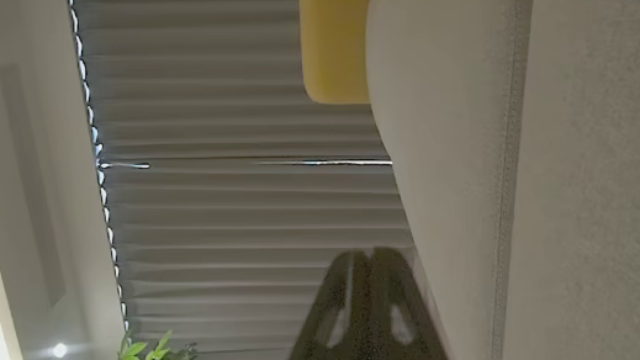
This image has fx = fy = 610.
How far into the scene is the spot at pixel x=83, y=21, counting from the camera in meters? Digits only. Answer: 3.85
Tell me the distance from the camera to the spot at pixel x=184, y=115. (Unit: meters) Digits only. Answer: 3.98
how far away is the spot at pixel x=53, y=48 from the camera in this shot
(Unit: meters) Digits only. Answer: 3.85
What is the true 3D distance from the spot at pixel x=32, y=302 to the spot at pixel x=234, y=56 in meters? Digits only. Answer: 1.98
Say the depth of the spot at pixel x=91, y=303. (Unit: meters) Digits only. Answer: 4.40
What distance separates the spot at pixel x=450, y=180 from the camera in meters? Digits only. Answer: 0.74
